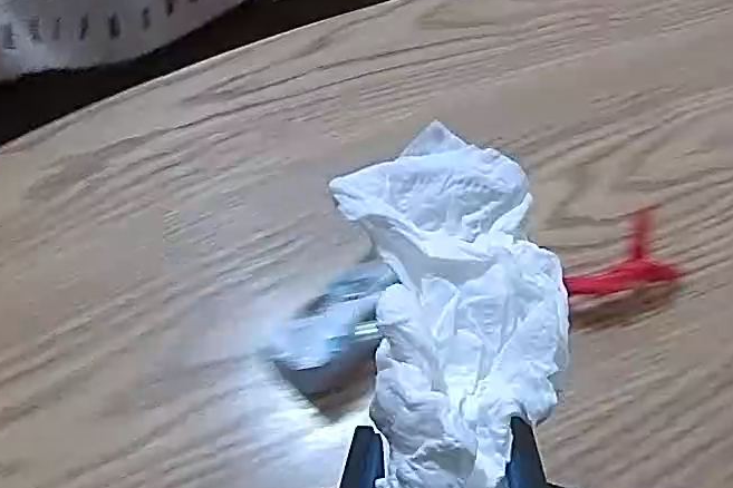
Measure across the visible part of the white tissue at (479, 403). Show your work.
True span ≈ 3.3 cm
Endpoints: (370, 412), (556, 398)
Span in the image = √((556 - 370)² + (412 - 398)²) = 187 px
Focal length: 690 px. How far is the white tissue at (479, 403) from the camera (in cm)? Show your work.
Distance from the camera = focal length × true span / span in the image = 690 × 3.3 / 187 = 12.2 cm
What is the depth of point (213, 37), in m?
0.713
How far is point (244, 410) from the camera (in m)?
0.232
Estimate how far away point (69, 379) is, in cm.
24.0
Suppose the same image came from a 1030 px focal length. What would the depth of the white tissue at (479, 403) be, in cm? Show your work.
Distance from the camera = focal length × true span / span in the image = 1030 × 3.3 / 187 = 18.2 cm
